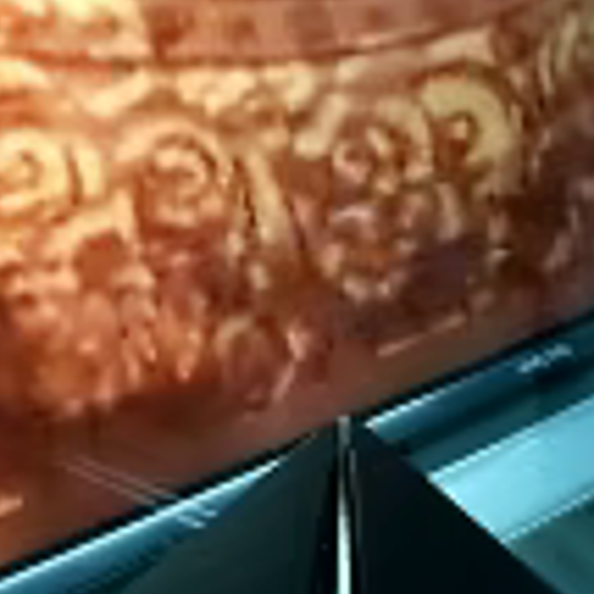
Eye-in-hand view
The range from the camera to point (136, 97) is 467 mm.
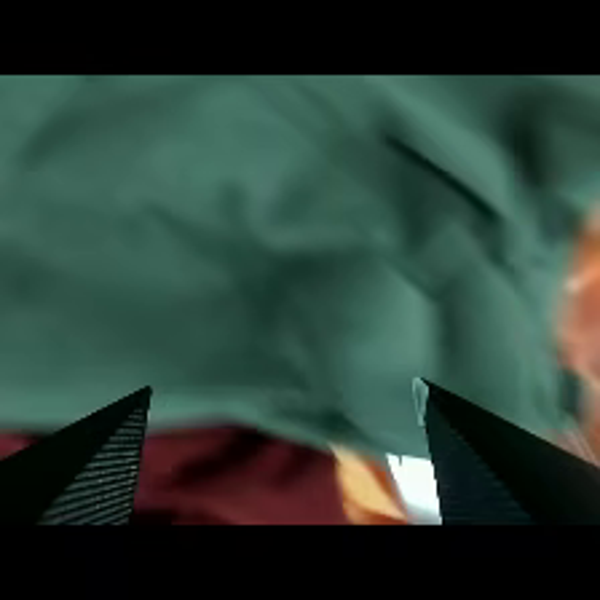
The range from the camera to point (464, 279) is 262 mm.
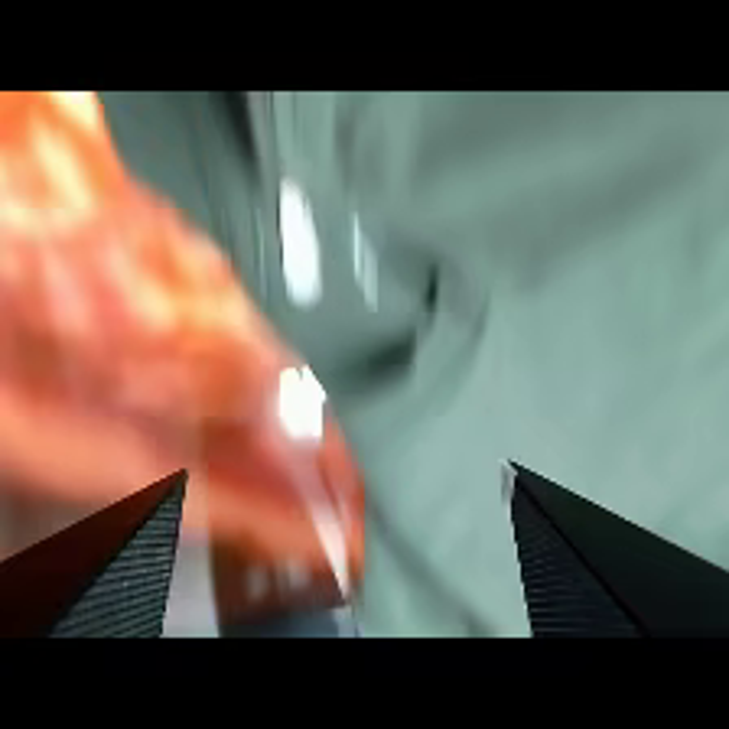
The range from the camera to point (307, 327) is 250 mm.
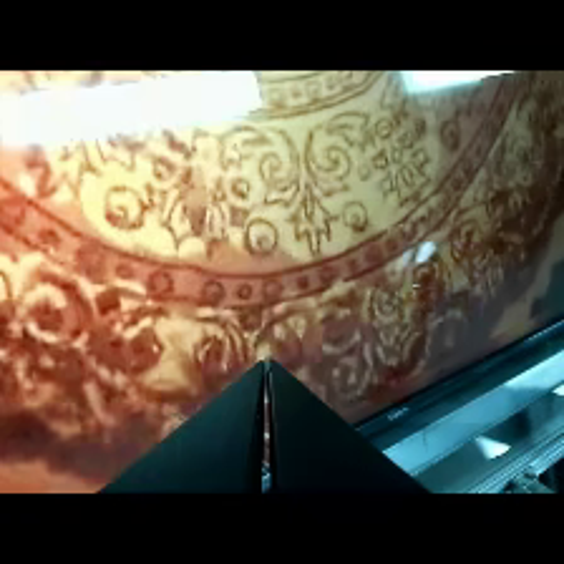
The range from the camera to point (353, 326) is 582 mm.
